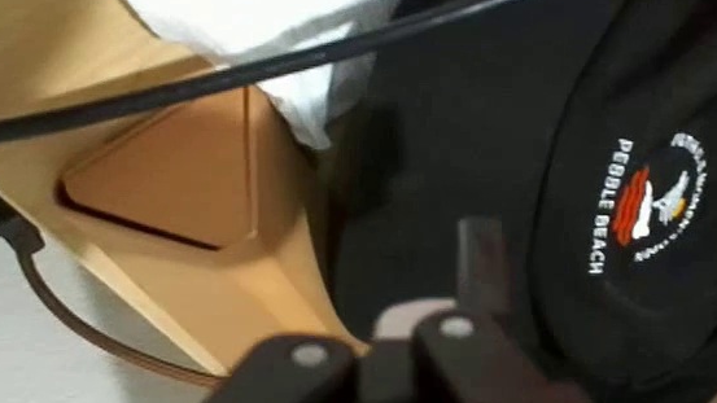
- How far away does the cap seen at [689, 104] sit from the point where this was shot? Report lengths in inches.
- Roughly 12.7 inches from the viewpoint.
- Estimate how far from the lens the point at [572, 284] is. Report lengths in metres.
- Maybe 0.338 metres.
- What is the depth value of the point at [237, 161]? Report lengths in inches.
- Looks like 11.5 inches.
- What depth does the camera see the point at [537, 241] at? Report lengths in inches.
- Depth: 12.9 inches.
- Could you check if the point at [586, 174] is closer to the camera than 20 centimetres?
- nope
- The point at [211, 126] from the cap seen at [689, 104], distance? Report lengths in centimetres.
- They're about 16.2 centimetres apart.
